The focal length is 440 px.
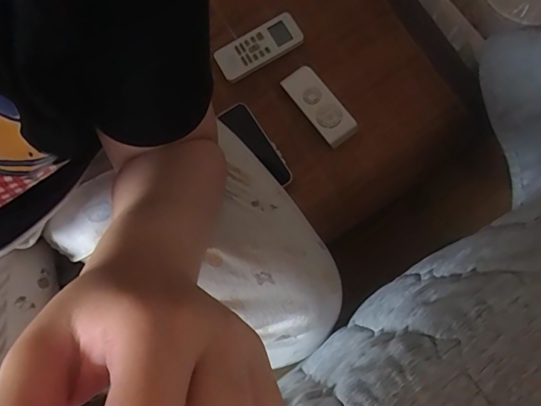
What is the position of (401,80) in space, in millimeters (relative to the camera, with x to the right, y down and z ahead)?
(190, -178, 633)

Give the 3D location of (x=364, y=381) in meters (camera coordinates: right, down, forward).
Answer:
(0.054, 0.103, 0.253)

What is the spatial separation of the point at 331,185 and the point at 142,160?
34.4 centimetres

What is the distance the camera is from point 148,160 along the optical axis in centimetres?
32.9

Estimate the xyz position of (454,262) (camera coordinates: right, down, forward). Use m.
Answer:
(0.143, 0.046, 0.340)

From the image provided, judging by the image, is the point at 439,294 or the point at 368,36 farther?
the point at 368,36

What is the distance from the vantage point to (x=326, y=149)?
62.0cm

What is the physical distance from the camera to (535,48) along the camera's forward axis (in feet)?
1.669

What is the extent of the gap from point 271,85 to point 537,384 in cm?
51.2

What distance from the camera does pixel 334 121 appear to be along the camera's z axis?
61.3 centimetres

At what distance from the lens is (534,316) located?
9.44 inches

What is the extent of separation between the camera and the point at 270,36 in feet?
2.123

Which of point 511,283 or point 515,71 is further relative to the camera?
point 515,71

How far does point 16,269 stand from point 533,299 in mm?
485

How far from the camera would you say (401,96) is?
0.623m

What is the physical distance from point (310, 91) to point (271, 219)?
0.860 ft

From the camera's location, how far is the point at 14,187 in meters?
0.317

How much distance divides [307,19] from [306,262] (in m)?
0.443

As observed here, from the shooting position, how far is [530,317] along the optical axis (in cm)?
24.0

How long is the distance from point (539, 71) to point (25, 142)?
0.502 m

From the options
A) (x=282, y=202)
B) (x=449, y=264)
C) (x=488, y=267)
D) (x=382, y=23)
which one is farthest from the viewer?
(x=382, y=23)

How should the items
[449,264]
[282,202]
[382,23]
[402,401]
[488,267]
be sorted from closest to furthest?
1. [402,401]
2. [488,267]
3. [449,264]
4. [282,202]
5. [382,23]

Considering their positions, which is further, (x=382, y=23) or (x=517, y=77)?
(x=382, y=23)
